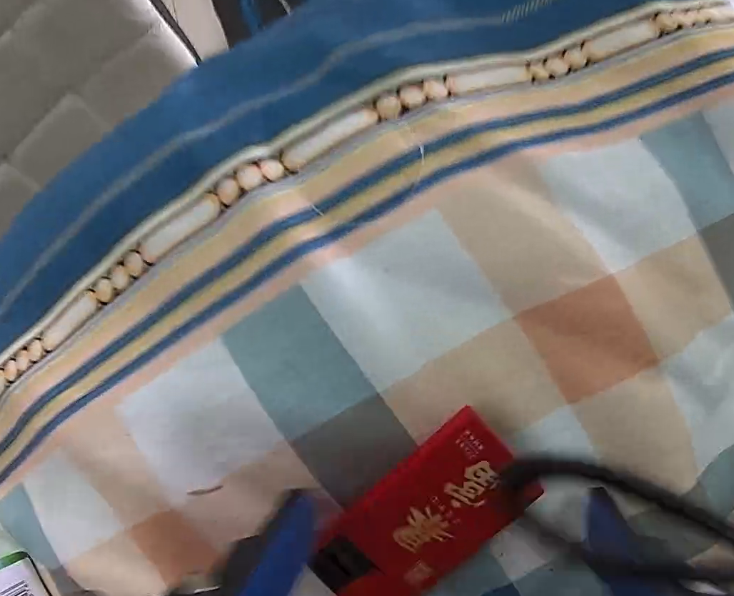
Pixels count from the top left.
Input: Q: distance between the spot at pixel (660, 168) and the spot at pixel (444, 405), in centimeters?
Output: 10.6 centimeters
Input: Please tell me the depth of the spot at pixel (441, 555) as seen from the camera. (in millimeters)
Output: 111 millimeters
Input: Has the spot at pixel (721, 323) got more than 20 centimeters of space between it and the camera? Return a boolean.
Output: false
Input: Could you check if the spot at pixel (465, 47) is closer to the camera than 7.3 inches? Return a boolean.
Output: true
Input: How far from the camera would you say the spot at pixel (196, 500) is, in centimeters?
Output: 12.6 centimeters
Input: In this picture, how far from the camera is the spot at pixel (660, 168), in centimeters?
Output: 11.7 centimeters
